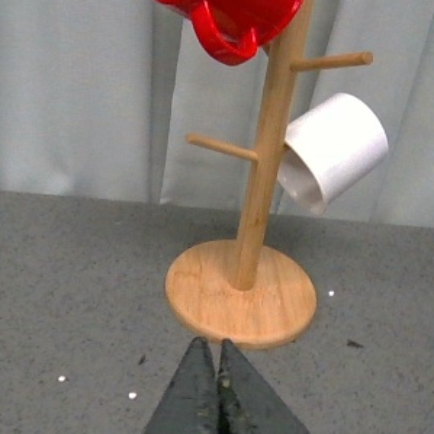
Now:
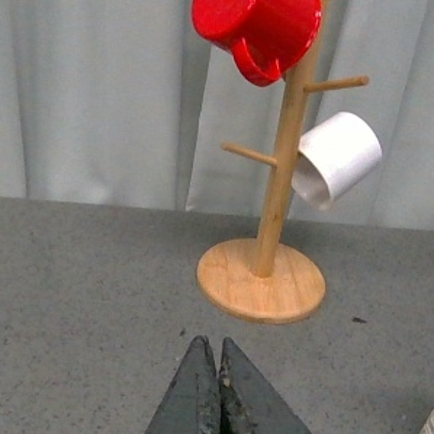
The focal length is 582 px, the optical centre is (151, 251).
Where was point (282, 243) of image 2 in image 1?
[268, 245]
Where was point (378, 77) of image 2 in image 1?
[386, 49]
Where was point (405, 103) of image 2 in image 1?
[419, 81]
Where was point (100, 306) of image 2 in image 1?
[47, 326]
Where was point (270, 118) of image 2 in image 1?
[257, 97]
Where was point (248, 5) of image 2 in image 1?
out of view
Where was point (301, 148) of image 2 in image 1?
[287, 140]
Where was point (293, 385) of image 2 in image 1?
hidden
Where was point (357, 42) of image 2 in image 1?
[363, 7]
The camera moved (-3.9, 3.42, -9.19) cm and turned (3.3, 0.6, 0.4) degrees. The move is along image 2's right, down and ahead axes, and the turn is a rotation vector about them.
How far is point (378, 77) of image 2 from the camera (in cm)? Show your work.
In image 1: (386, 49)
Lens distortion: small
Corrected for the turn = (386, 49) rotated by (-3.3, -0.6, -0.4) degrees = (374, 85)
Parallax in y = 85 − 77 = 8 px, too small to triangulate
Depth ≈ 60.3 cm
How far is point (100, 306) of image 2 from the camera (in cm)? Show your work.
In image 1: (47, 326)
Lens distortion: small
Corrected for the turn = (47, 326) rotated by (-3.3, -0.6, -0.4) degrees = (40, 361)
Parallax in x = 40 − 100 = -60 px
Pixels from centre = 40 − 151 = -111 px
Depth = (focal length × move right − pixels from centre × move ahead) ÷ parallax = (582 × (-3.9) − (-111) × (-9.19)) ÷ (-60) = (-2269.8 − 1020.09) ÷ (-60) = -3289.89 ÷ (-60) = 54.8 cm
